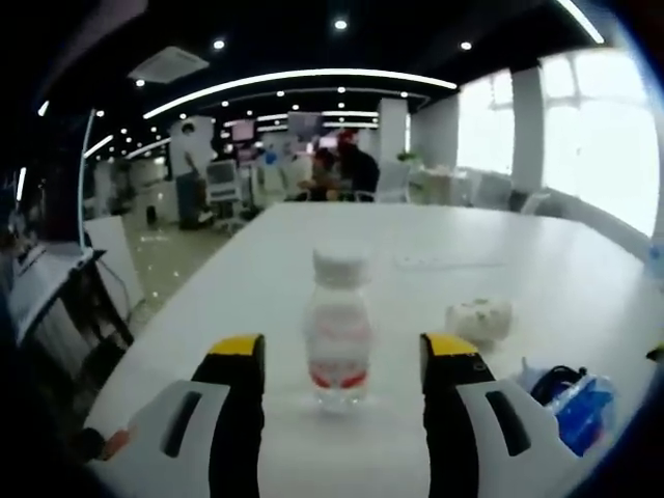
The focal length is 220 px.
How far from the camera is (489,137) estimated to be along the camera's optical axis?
9.169 feet

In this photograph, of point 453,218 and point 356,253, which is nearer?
point 356,253

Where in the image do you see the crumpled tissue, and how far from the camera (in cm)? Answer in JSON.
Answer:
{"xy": [476, 320], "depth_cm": 23.1}

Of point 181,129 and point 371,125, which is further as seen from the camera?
point 371,125

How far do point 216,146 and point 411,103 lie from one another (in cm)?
498.1

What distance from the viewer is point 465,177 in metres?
2.735

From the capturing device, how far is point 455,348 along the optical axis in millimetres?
80

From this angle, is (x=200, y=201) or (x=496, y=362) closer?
(x=496, y=362)

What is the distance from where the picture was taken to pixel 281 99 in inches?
177.99

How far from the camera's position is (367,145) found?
525.6 centimetres

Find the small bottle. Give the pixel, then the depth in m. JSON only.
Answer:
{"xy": [338, 327], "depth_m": 0.128}

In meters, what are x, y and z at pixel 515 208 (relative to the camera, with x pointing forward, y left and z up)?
(1.951, -2.027, 0.414)

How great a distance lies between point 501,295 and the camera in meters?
0.346

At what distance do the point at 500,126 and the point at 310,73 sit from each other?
3.340m

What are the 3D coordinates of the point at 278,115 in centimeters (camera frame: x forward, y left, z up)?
(460.4, 152.9, 313.4)

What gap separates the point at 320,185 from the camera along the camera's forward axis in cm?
253.2

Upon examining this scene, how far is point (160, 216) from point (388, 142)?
5526 mm

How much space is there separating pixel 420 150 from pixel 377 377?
6.222 meters

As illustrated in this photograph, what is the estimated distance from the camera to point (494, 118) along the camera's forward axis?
2.540 metres
